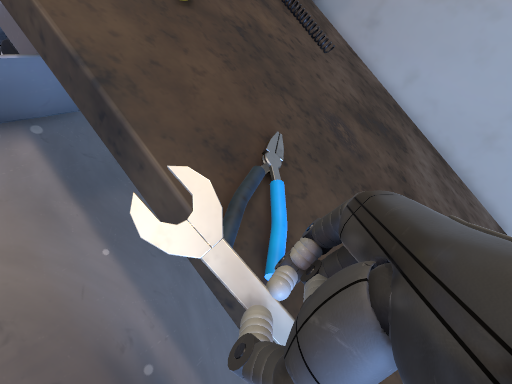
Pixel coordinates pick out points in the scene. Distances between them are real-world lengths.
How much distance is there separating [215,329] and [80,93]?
0.26 meters

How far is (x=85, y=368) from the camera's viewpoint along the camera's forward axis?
25.4 cm

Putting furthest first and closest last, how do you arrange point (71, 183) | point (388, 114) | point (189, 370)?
point (388, 114), point (71, 183), point (189, 370)

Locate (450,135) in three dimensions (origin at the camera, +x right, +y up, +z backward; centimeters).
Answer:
(40.4, 11.7, -63.9)

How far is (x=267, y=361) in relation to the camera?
0.10m

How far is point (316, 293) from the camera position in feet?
0.27

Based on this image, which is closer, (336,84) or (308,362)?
(308,362)

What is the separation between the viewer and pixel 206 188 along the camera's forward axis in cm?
14.5

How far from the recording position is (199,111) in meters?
0.26

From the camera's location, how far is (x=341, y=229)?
10.4cm

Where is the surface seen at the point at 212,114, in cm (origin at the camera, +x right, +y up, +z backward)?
(-3.8, 6.8, -27.2)

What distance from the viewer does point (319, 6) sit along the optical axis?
0.69m

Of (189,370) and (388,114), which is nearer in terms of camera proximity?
(189,370)

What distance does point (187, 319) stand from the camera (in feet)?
1.06

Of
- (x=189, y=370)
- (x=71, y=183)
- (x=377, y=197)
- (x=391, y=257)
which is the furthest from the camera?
(x=71, y=183)

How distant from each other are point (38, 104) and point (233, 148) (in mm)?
227

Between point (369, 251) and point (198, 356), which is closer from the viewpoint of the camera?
point (369, 251)

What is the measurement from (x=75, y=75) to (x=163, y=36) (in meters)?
0.10

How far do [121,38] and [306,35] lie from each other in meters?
0.38

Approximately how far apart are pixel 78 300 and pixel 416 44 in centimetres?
70.8

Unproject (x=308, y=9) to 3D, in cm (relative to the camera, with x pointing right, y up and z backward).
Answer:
(10.8, 37.6, -63.4)

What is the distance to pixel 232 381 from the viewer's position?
317mm

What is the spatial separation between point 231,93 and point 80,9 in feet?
0.45
